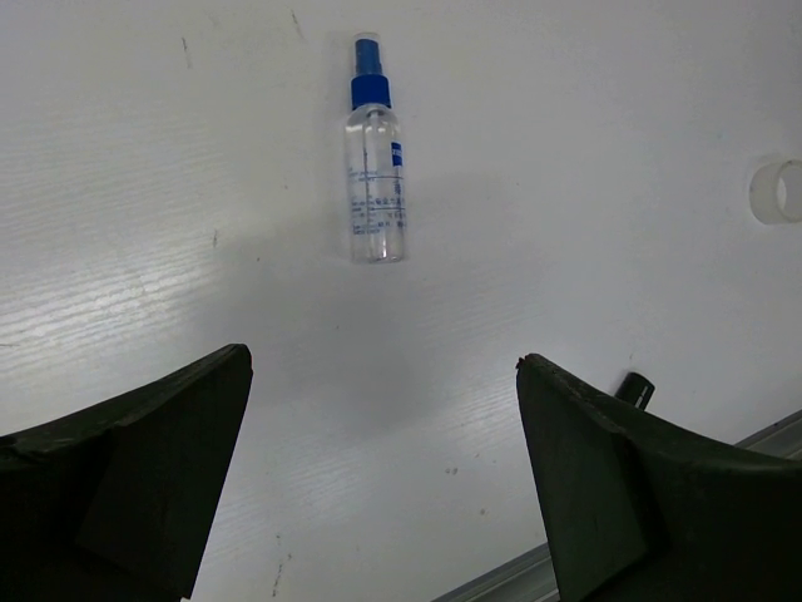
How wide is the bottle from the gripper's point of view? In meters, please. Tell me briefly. 0.033 m, roughly.
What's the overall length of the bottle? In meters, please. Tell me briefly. I'd guess 0.132 m.
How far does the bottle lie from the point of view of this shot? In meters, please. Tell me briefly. 0.276 m.
